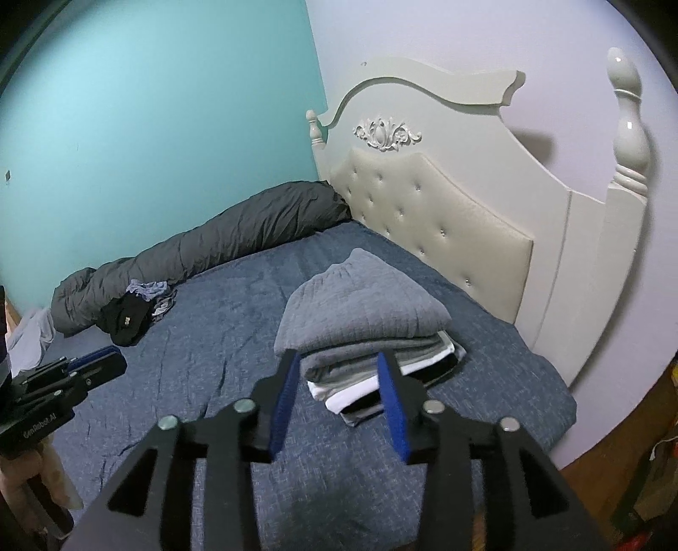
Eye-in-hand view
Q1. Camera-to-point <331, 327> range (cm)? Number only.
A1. 36.4

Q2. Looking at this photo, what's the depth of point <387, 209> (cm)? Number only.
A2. 82.6

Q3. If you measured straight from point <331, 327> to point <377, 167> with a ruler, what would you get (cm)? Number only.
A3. 62.6

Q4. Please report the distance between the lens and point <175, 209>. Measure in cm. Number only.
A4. 118.5

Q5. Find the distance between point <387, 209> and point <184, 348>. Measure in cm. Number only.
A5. 78.5

